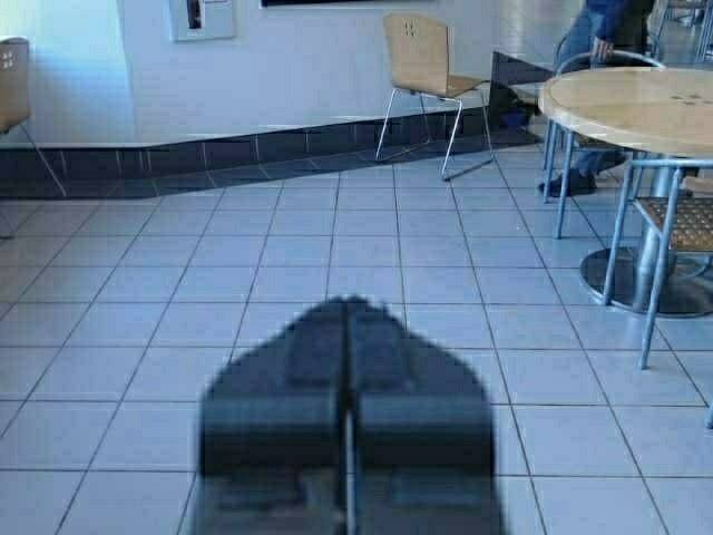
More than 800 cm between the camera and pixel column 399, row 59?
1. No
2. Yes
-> 1.
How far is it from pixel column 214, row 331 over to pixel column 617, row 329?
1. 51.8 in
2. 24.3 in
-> 1.
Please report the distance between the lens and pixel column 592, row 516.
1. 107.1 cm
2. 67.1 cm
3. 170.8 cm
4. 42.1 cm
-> 3.
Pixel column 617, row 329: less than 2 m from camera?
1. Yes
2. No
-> 2.
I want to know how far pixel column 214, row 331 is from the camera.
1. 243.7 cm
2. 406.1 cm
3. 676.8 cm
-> 1.
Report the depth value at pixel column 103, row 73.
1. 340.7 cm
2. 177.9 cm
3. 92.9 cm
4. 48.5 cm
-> 1.
